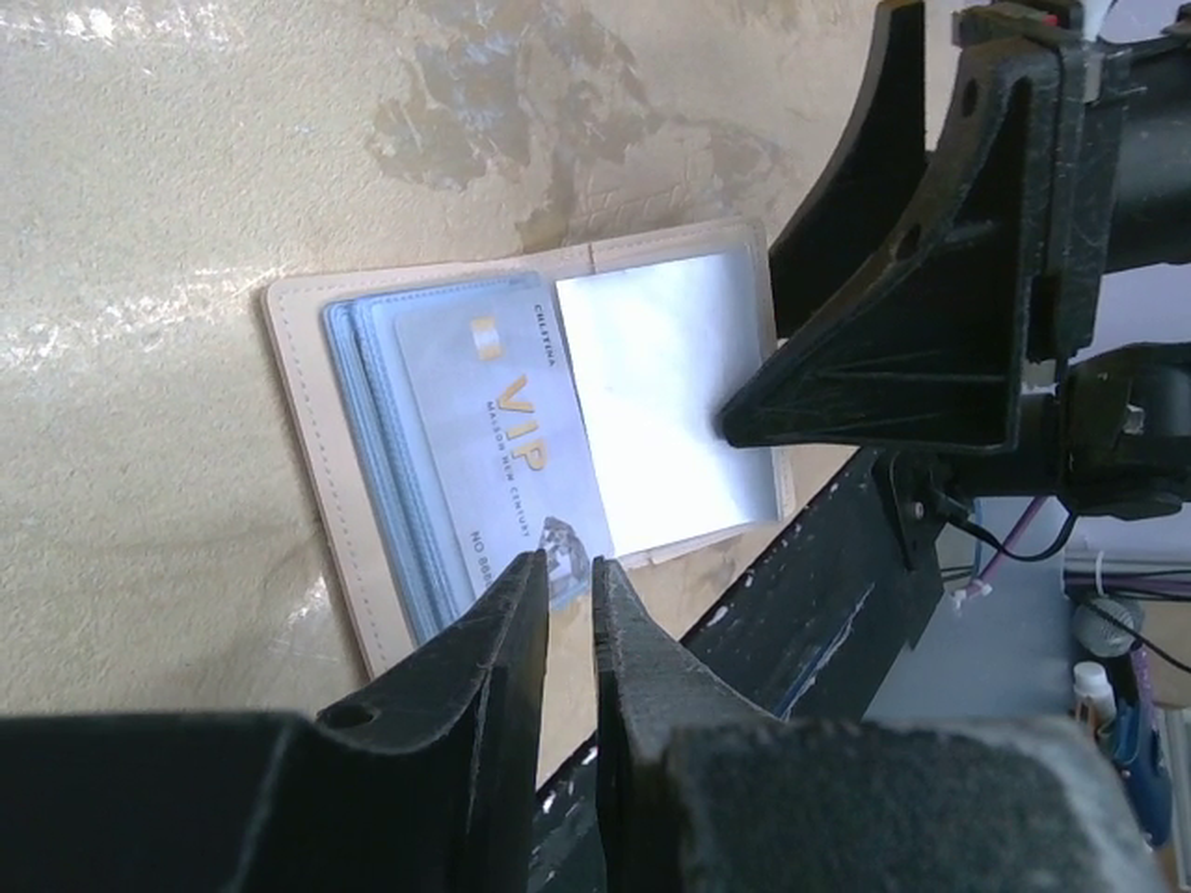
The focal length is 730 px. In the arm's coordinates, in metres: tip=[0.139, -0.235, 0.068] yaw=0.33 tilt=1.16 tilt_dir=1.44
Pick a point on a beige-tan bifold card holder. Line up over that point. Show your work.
Beige-tan bifold card holder: pixel (494, 410)
Spot straight below the gripper: (440, 566)
Error right in the picture ≈ 0.014 m
Error up in the picture ≈ 0.041 m
Picture right, in the arm's axes = (cos(yaw), sin(yaw)) = (cos(0.33), sin(0.33)) = (0.946, 0.324)
Picture up, in the arm's axes = (-sin(yaw), cos(yaw)) = (-0.324, 0.946)
Move = error right × picture right + error up × picture up = 0.014 × (0.946, 0.324) + 0.041 × (-0.324, 0.946) = (0.000, 0.043) m
Target = tip + move = (0.139, -0.235) + (0.000, 0.043) = (0.139, -0.192) m
Distance to move = √(0.000² + 0.043²) = 0.043 m
Lined up to begin with (within 0.02 m)? 0.043 ≥ 0.02, so no
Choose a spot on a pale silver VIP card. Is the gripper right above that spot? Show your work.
Pale silver VIP card: pixel (486, 354)
Spot straight below the gripper: (440, 566)
Error right in the picture ≈ 0.011 m
Error up in the picture ≈ 0.056 m
Picture right, in the arm's axes = (cos(yaw), sin(yaw)) = (cos(0.33), sin(0.33)) = (0.946, 0.324)
Picture up, in the arm's axes = (-sin(yaw), cos(yaw)) = (-0.324, 0.946)
Move = error right × picture right + error up × picture up = 0.011 × (0.946, 0.324) + 0.056 × (-0.324, 0.946) = (-0.008, 0.057) m
Target = tip + move = (0.139, -0.235) + (-0.008, 0.057) = (0.131, -0.178) m
Distance to move = √((-0.008)² + 0.057²) = 0.058 m
Lined up (within 0.02 m)? 0.058 ≥ 0.02, so no
